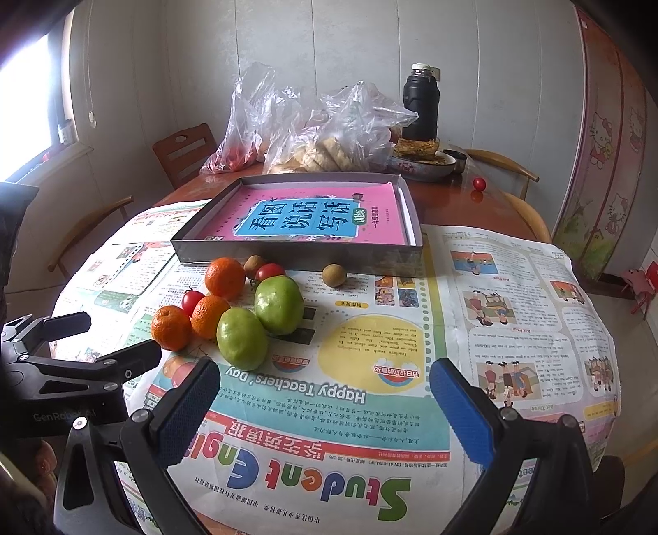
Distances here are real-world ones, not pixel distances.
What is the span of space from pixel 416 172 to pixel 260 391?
0.491 m

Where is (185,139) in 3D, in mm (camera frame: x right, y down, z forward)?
(-733, -767, 993)

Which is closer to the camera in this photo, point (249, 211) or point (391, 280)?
point (391, 280)

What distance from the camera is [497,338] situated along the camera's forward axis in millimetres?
196

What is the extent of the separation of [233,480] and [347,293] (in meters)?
0.194

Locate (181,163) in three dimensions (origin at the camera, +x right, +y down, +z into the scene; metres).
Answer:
(-0.708, -0.605, 0.981)

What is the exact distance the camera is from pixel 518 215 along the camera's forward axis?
0.397 metres

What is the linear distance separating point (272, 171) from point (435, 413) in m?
0.470

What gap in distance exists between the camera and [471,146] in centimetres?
98.6

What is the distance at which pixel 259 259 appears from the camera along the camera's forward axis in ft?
0.850

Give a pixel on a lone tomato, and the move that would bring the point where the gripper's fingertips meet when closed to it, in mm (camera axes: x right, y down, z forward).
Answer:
(479, 183), offset (342, -270, 326)

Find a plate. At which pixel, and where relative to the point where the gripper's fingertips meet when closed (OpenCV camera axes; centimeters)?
[422, 168], offset (19.6, -28.0, 32.0)

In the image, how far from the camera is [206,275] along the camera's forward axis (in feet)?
0.758

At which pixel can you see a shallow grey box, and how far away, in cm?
[296,253], 26.2 cm

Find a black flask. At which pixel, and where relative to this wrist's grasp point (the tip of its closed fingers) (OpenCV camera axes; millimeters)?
(420,103), offset (246, -522, 371)

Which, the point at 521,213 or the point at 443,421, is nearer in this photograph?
the point at 443,421

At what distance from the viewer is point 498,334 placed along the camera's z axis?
0.652 feet

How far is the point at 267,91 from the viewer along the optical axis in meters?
0.472

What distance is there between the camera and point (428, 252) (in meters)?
0.298

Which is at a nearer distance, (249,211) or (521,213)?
(249,211)

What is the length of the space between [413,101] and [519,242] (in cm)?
46.9
